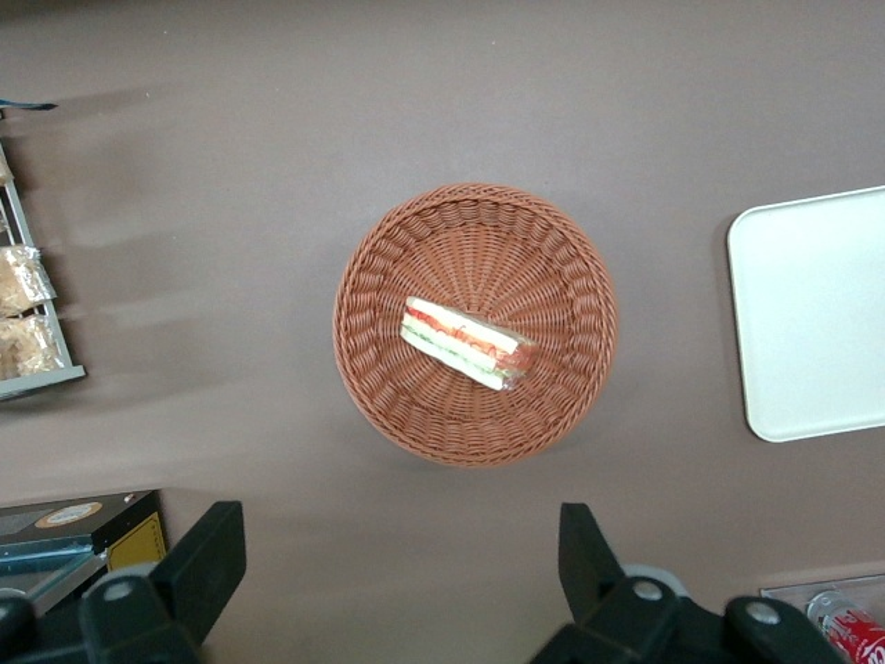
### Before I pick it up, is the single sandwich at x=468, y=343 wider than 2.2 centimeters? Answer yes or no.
Yes.

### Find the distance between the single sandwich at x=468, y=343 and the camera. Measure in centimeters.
51.1 centimeters.

